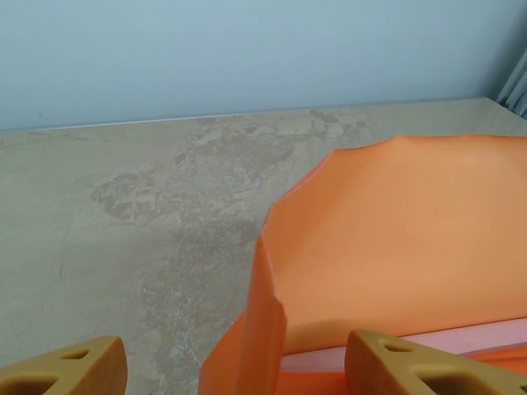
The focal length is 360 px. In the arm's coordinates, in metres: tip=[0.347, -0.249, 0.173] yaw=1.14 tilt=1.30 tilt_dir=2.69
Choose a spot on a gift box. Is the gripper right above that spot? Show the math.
Gift box: pixel (477, 336)
Where the gripper would land: below the picture
Gap right in the picture ~ 0.075 m
Gap up in the picture ~ 0.010 m
Picture right, in the arm's axes = (cos(yaw), sin(yaw)) = (cos(1.14), sin(1.14)) = (0.418, 0.909)
Picture up, in the arm's axes = (-sin(yaw), cos(yaw)) = (-0.909, 0.418)
Move = gap right * picture right + gap up * picture up = 0.075 * (0.418, 0.909) + 0.010 * (-0.909, 0.418) = (0.022, 0.072) m
Goal = tip + move = (0.347, -0.249) + (0.022, 0.072) = (0.369, -0.177) m
Length of the move = sqrt(0.022**2 + 0.072**2) = 0.075 m
Lined up (within 0.02 m)? 0.075 >= 0.02, so no
